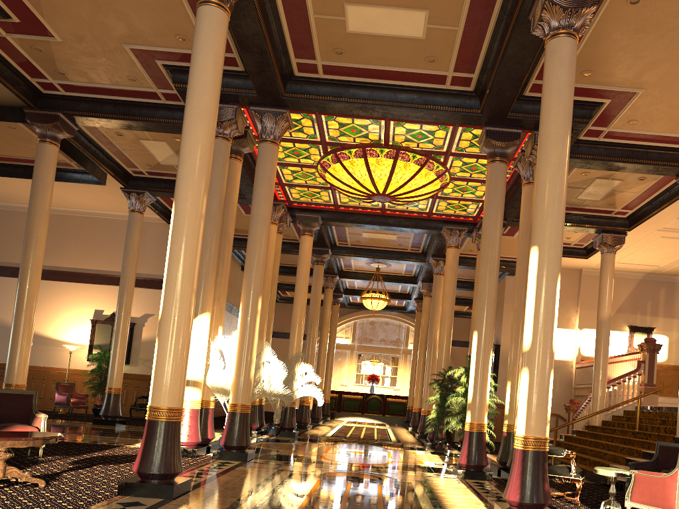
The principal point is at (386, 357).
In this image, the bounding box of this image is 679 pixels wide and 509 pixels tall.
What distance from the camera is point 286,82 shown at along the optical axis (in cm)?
922

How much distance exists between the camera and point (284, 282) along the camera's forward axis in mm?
26925

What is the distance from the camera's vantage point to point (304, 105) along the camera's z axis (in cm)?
952

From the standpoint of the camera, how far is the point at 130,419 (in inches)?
663

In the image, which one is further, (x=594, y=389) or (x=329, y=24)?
(x=594, y=389)

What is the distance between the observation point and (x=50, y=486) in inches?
239

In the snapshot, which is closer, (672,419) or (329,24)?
(329,24)

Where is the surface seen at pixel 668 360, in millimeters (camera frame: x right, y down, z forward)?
(9942, 130, 20236)

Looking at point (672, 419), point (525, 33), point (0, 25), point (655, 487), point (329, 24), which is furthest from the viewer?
point (672, 419)

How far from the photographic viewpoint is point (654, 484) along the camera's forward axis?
20.2 feet

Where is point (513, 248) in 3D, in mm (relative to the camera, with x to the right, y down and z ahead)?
(3991, -3422, 18096)

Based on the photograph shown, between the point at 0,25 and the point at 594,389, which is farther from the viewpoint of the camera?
the point at 594,389

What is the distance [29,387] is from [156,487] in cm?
1463

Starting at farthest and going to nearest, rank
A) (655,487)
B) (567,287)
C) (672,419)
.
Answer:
(567,287) > (672,419) > (655,487)

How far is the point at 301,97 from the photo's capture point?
9333mm

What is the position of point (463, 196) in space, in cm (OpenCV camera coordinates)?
(183, -387, 1389)

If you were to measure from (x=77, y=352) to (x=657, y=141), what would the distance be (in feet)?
54.4

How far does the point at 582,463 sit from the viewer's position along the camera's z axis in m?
11.8

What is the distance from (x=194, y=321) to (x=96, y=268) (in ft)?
34.6

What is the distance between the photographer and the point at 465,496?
761 cm

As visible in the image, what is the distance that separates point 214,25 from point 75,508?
520 cm

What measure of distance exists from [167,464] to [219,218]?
16.8ft

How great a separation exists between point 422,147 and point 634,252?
952 cm
